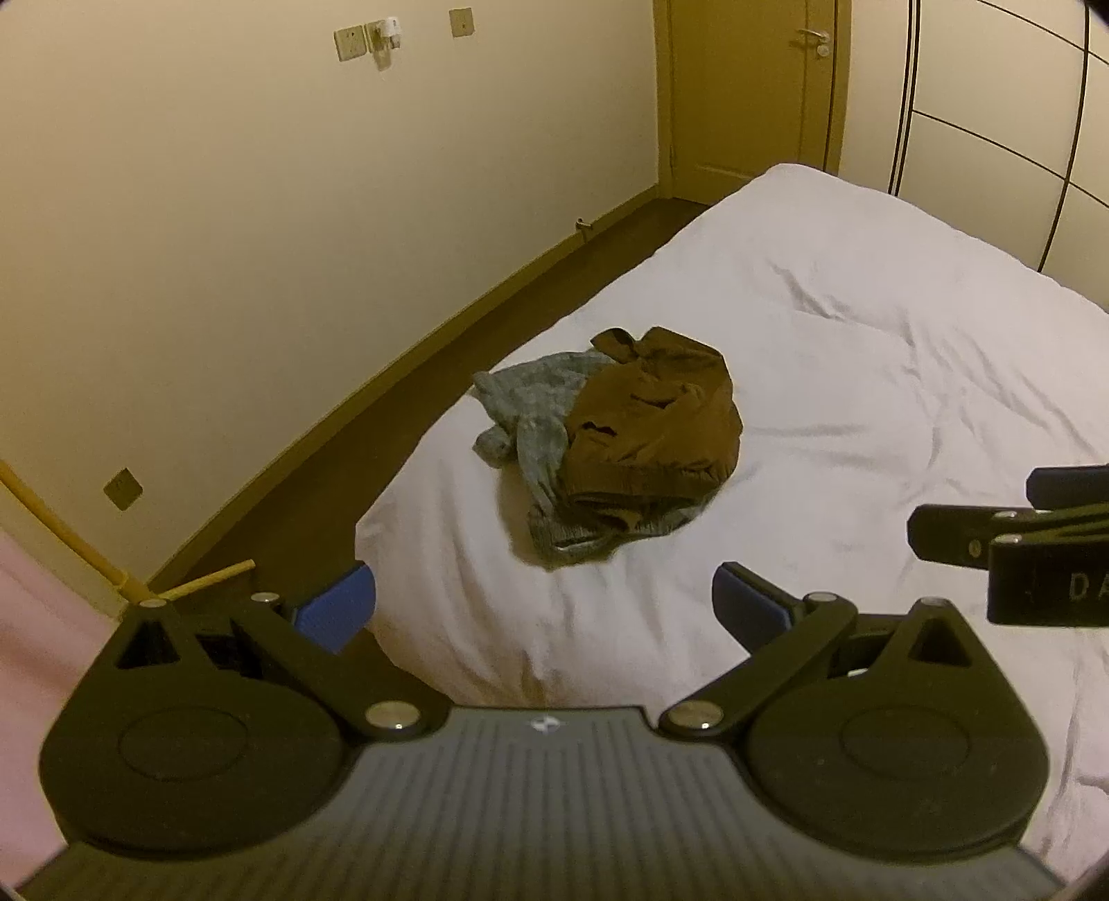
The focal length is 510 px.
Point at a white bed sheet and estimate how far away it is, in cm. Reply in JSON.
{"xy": [902, 364], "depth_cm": 64.9}
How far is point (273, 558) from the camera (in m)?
1.204
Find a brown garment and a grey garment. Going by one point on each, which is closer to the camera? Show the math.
Brown garment: pixel (652, 427), depth ≈ 51.0 cm
Grey garment: pixel (529, 398), depth ≈ 58.4 cm
Depths: 51.0 < 58.4
Answer: brown garment
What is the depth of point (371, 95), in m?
1.075
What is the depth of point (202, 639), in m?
0.073
